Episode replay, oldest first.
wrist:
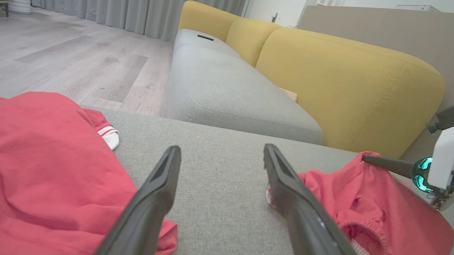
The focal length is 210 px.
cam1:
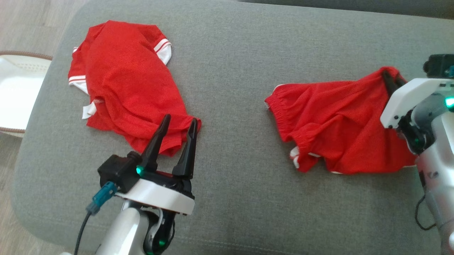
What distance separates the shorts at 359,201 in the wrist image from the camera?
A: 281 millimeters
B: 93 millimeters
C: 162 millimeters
A
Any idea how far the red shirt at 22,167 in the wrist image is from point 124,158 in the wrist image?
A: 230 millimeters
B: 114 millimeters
B
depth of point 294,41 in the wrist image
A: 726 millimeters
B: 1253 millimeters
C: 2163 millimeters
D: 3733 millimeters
B
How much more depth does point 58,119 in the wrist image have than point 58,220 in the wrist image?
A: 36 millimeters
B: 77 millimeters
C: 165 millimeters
B
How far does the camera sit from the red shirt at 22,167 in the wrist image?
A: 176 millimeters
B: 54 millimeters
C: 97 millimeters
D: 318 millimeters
A
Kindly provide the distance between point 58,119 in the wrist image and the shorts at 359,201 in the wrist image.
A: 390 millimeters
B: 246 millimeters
A
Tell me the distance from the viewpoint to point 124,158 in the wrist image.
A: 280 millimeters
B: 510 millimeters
A
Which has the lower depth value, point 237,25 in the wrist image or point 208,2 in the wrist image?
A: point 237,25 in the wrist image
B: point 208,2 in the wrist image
A
